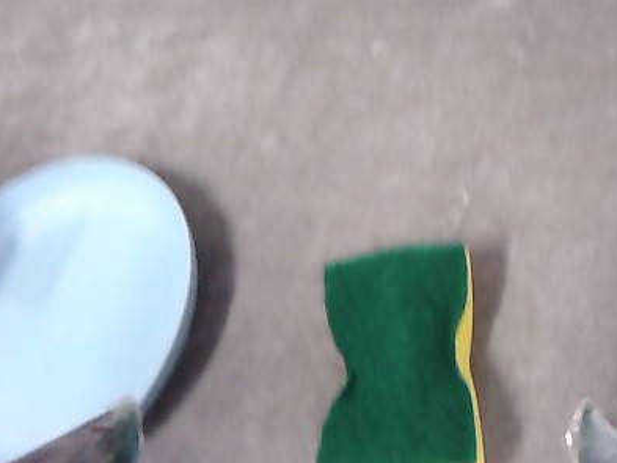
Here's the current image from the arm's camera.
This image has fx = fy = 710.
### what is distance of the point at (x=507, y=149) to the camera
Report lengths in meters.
Close to 0.350 meters.

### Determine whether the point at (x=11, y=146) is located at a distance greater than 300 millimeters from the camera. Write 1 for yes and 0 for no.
1

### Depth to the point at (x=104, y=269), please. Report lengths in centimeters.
Its depth is about 42.2 centimeters.

